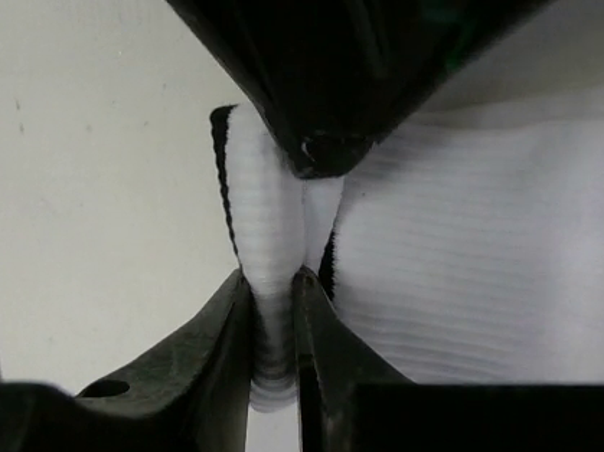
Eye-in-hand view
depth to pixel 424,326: 14.7 cm.
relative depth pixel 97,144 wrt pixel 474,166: 4.2 cm.
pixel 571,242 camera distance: 13.3 cm.
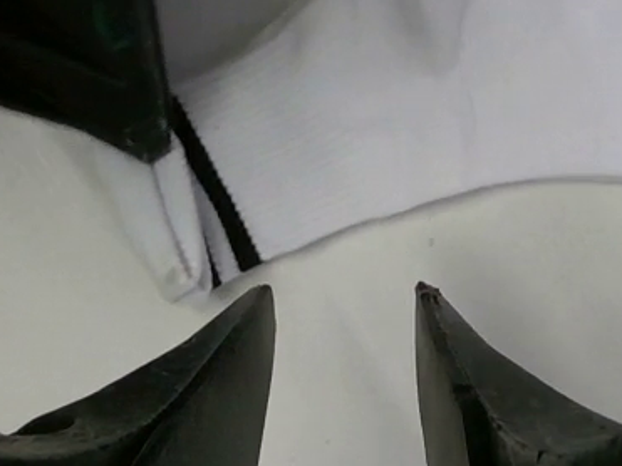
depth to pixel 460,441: 7.7 cm.
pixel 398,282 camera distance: 24.9 cm.
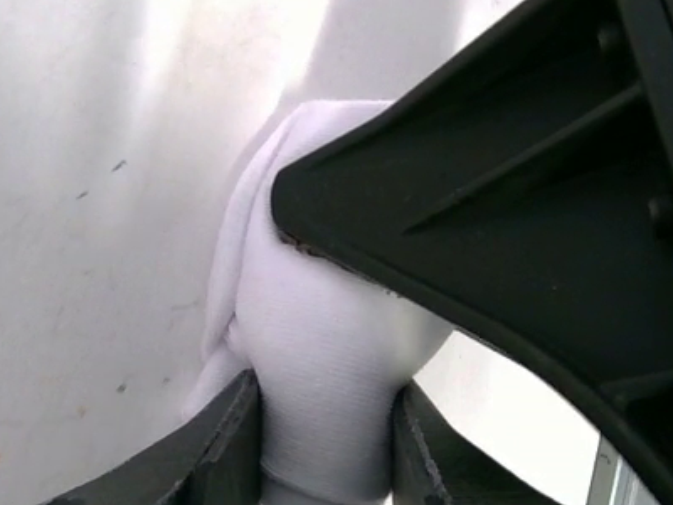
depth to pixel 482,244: 11.0 cm.
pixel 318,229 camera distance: 13.1 cm.
